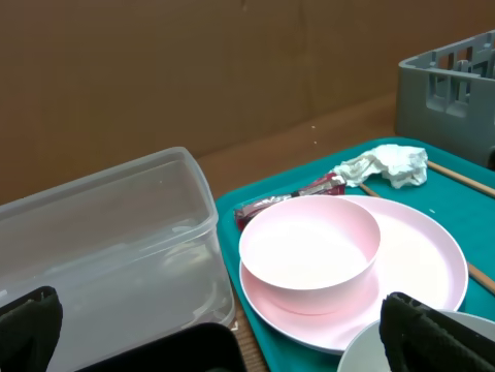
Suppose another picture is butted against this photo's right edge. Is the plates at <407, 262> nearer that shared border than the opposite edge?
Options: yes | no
yes
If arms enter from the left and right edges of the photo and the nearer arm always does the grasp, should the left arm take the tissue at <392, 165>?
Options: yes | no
no
